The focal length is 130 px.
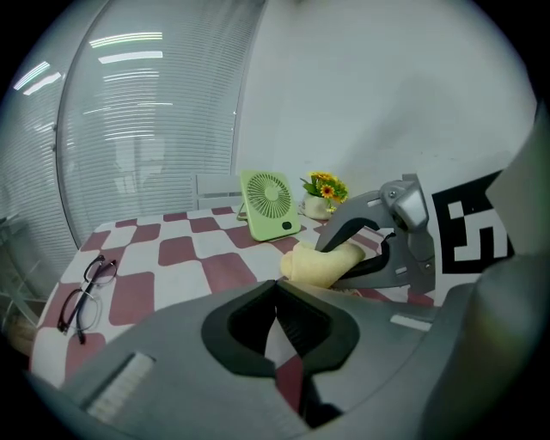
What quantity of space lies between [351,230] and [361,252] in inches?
1.32

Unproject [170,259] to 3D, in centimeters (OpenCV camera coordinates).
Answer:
(-16.4, 6.7, 16.9)

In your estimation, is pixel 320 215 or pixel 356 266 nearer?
pixel 356 266

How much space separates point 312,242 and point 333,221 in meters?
0.152

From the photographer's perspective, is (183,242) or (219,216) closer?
(183,242)

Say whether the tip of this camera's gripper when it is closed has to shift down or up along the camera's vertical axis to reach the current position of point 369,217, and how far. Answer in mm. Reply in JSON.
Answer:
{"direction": "up", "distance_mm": 53}

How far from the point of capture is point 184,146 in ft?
1.746

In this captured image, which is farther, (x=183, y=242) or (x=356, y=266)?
(x=183, y=242)

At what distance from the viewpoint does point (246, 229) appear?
0.988 ft

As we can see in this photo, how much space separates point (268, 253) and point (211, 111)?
76.4 centimetres

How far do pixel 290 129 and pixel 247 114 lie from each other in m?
0.270

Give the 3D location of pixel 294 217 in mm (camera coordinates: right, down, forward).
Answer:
(49, 1, 310)

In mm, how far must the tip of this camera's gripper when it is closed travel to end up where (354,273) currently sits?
82

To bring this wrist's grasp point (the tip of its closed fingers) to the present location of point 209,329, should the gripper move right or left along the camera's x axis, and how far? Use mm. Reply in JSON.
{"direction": "left", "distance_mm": 36}

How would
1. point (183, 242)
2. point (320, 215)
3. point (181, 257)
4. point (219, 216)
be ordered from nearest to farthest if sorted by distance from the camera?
1. point (181, 257)
2. point (183, 242)
3. point (219, 216)
4. point (320, 215)

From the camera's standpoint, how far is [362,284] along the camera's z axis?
113 mm

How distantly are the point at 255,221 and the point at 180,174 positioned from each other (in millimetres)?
598

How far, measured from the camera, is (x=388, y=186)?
8.9 cm

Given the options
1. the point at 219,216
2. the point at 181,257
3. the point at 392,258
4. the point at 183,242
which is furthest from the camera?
the point at 219,216

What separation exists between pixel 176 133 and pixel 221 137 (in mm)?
235

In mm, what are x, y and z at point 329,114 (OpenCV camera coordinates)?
(250, -463, 467)

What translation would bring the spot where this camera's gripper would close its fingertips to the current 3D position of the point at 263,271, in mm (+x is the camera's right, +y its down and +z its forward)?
(-24, 27, 76)

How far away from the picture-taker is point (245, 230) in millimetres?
294

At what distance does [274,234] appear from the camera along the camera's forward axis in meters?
0.268

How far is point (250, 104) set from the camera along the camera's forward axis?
0.609m

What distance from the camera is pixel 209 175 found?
62.1 cm

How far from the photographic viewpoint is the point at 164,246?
19.3 cm
